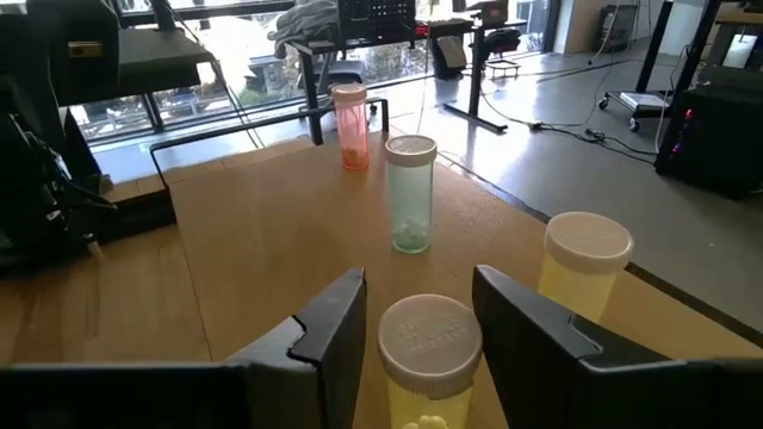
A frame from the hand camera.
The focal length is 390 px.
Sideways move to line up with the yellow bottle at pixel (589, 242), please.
right: 5.5 cm
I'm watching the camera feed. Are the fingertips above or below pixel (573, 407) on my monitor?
above
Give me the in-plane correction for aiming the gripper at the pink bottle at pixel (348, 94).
left: 4.1 cm, then up: 3.8 cm
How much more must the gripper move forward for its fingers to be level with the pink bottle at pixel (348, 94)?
19.7 cm
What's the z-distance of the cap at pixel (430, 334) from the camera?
9.3 cm
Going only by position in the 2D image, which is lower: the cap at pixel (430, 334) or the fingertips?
the cap at pixel (430, 334)
